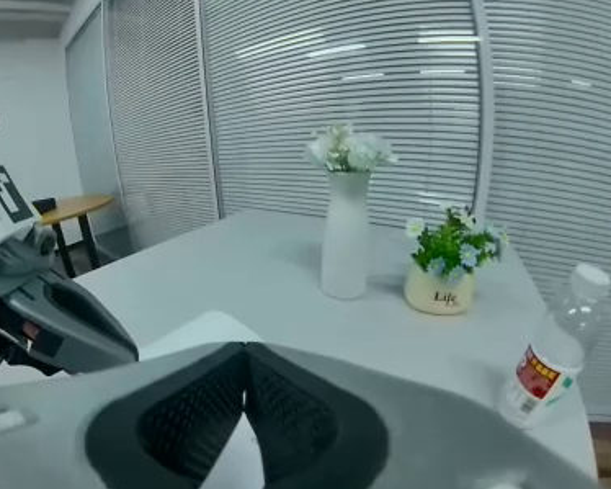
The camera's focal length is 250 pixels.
the surface at (116, 327) further from lens than the surface at (459, 177)
True or false? Answer: False
the surface at (417, 340) further from lens than the surface at (115, 215)
True or false? Answer: False
the surface at (342, 59) further from lens than the surface at (116, 197)
True or false? Answer: False
distance the surface at (459, 177) and the surface at (115, 215)
I need it in millimetres. Roughly is fine. Number only. Answer: 2510
distance camera the surface at (48, 314)
I need it in millimetres. Roughly is fine. Number only. Answer: 104
Any idea how far the surface at (116, 197) is from the surface at (417, 340) in millimetres? Roughly is fine. Number only. Answer: 2327
